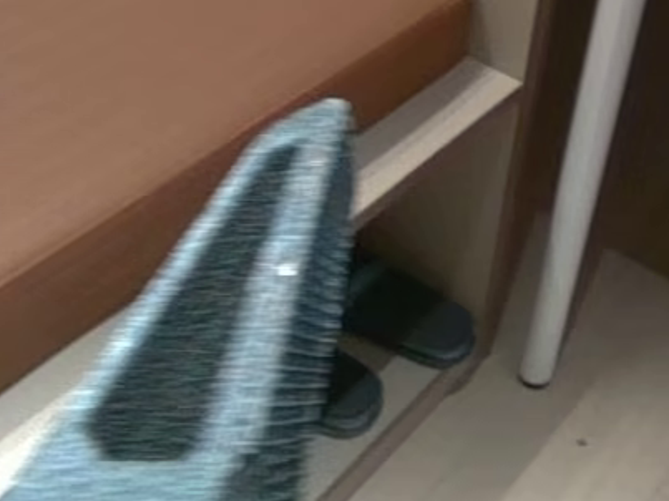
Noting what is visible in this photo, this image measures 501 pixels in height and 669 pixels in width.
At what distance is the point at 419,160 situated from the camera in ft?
2.911

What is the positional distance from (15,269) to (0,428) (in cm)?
9.6

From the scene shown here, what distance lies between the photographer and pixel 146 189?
0.713m

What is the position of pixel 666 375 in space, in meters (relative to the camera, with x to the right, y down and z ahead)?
(0.391, 0.149, 1.247)

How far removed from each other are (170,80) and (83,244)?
0.500 feet

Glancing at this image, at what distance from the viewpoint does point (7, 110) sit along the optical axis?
0.750m

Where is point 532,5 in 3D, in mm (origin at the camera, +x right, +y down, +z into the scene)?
(169, -210, 908)

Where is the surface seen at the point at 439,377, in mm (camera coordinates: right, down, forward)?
(115, 135, 1174)

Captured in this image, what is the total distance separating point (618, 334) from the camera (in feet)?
4.238

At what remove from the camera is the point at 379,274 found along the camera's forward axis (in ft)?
3.966

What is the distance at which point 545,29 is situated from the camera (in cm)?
93.4

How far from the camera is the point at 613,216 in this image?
4.722 ft

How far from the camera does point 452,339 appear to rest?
117.4cm

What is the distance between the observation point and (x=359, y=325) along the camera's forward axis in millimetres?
1179

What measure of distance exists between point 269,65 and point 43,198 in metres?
0.195
